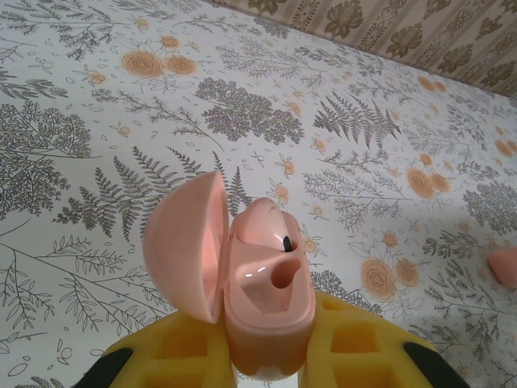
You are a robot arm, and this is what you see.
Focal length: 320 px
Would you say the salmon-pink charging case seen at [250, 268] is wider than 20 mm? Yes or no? yes
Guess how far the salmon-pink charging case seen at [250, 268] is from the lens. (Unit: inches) Around 3.0 in.
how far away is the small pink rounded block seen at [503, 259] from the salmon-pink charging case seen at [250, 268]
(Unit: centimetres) That's roughly 42.2 cm.
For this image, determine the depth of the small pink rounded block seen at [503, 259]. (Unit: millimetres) Looks like 374 mm.
